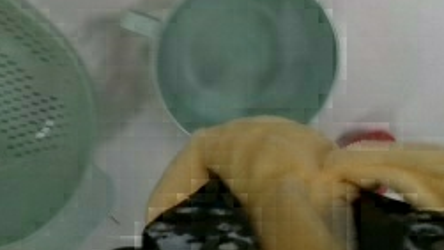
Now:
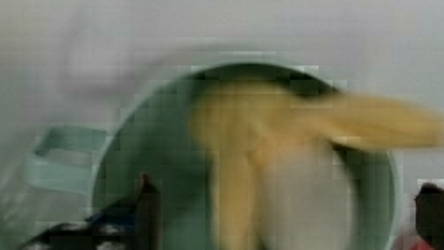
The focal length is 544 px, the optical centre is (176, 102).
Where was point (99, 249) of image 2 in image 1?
on the gripper
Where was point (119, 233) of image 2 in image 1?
on the gripper
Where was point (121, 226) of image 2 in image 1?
on the gripper
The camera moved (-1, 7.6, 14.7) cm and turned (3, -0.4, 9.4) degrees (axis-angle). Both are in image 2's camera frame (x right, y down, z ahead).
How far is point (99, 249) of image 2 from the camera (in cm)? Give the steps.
In image 1: it moves with the camera, so can't triangulate
Depth ≈ 11.4 cm
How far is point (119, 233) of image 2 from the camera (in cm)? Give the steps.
In image 1: it moves with the camera, so can't triangulate
Depth ≈ 12.2 cm
